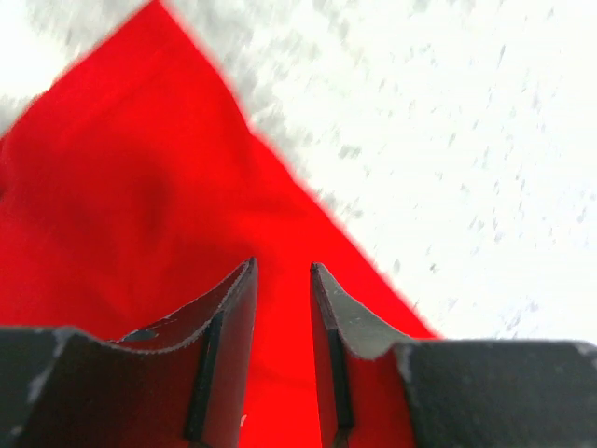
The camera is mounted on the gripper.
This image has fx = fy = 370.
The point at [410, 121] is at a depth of 0.26 m.
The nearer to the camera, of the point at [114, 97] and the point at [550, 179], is the point at [114, 97].
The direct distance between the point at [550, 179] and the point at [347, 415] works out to 0.48 m.
